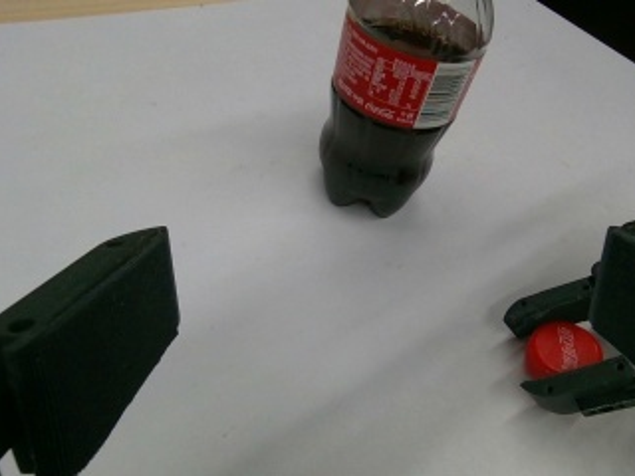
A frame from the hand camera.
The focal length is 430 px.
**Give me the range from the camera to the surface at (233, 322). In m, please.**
0.192 m

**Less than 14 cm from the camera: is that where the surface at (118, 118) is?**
no

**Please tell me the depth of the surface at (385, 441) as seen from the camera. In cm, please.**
16.9 cm

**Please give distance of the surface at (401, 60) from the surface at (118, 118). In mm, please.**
177 mm

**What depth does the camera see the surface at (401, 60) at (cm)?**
16.3 cm

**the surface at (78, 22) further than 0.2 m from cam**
yes

